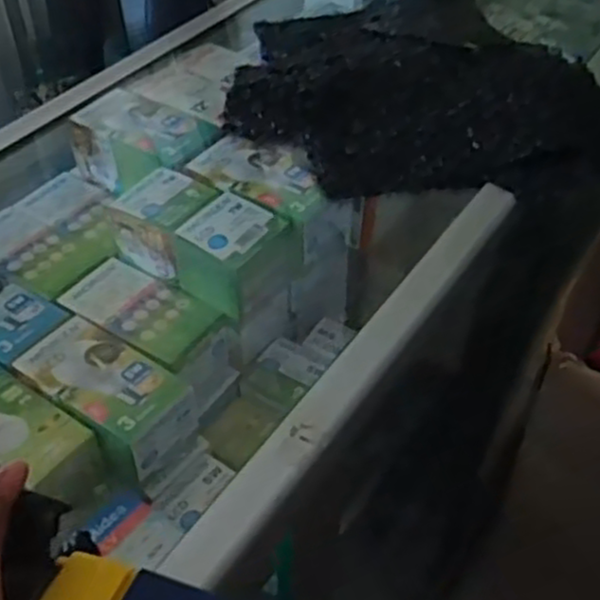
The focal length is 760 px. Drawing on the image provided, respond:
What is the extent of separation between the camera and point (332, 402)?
1.415 ft

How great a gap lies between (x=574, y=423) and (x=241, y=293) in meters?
0.262

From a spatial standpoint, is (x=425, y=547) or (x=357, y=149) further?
(x=425, y=547)

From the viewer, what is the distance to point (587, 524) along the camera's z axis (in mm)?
607

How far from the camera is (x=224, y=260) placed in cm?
54.7

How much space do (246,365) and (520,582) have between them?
34.8cm

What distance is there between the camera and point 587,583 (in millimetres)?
651

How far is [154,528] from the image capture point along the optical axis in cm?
50.3

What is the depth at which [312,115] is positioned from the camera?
24.85 inches

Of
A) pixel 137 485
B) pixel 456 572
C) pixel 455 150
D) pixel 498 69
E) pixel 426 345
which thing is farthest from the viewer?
pixel 456 572

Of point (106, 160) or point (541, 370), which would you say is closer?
point (541, 370)

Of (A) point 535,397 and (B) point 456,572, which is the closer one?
(A) point 535,397

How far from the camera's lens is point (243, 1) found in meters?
0.841

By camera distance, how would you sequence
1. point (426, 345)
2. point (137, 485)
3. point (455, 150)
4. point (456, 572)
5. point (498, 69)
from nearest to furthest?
1. point (137, 485)
2. point (455, 150)
3. point (498, 69)
4. point (426, 345)
5. point (456, 572)

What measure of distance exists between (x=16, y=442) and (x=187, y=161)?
255mm

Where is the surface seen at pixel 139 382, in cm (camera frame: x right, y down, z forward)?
(-11.2, 5.8, 53.8)

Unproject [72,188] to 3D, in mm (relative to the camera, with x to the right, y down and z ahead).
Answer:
(-206, -101, 702)

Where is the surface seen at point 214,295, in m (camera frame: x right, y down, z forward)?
(-0.064, -0.003, 0.577)

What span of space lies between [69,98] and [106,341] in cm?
24.0

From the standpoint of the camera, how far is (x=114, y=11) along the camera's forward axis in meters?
1.155

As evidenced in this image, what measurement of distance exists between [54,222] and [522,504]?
0.472 meters

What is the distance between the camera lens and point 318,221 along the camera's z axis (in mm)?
591

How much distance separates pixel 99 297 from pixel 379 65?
1.042 ft
